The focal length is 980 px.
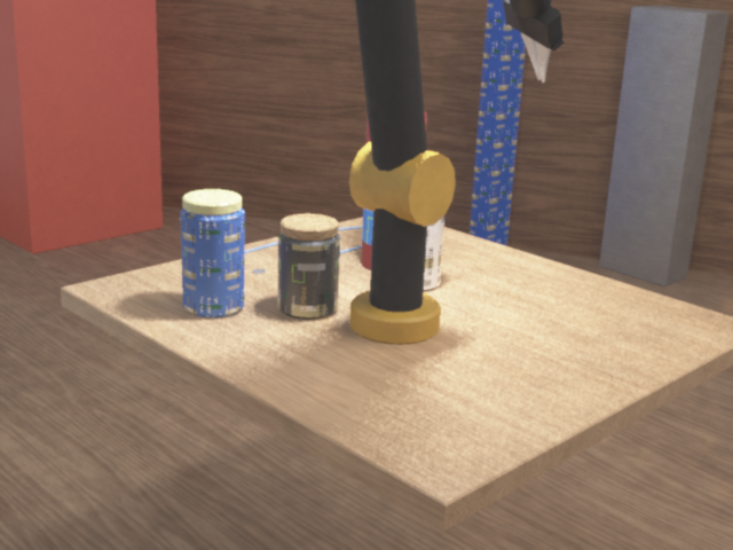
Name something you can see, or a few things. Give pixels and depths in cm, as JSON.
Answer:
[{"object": "jar", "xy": [308, 266], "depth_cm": 124.9}]

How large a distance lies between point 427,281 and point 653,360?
33.9cm

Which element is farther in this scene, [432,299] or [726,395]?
[726,395]

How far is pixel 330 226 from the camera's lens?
125.5cm

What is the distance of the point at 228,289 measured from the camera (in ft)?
4.138

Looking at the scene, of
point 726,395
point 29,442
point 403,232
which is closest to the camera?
point 403,232

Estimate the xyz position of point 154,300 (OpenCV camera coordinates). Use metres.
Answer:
(-0.287, 0.035, 1.322)

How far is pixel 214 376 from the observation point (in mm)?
1117

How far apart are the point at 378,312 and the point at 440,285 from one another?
0.734 feet

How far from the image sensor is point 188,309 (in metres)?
1.275

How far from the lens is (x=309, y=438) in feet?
3.312

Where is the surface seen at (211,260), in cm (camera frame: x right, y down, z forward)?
(-19.7, -1.8, 124.0)

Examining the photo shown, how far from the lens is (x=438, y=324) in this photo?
1.241m

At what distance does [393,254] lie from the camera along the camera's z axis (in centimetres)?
119.8

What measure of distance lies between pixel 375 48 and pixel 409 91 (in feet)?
0.207

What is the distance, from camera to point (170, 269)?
1.441 metres

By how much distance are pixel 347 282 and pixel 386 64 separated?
409 millimetres

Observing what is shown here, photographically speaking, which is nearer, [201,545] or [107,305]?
[107,305]
